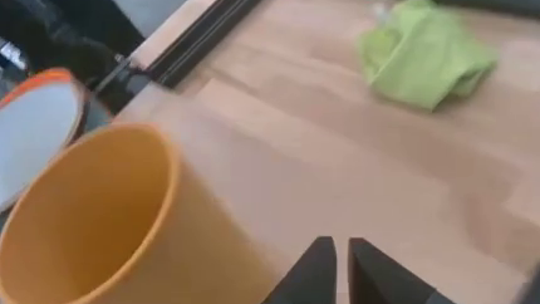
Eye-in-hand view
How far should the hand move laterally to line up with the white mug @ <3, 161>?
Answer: 173 mm left
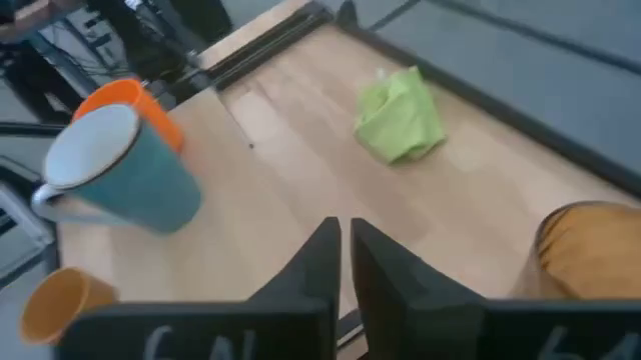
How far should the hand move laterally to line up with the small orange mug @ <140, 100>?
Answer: 205 mm left
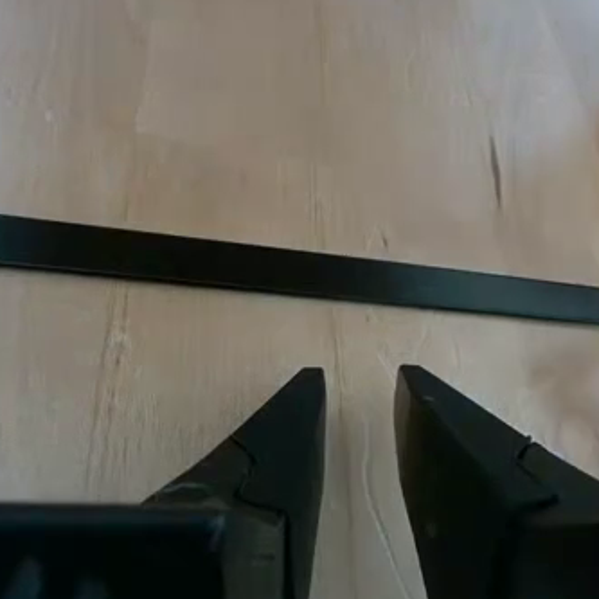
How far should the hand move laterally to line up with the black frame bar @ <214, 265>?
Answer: 31 mm left
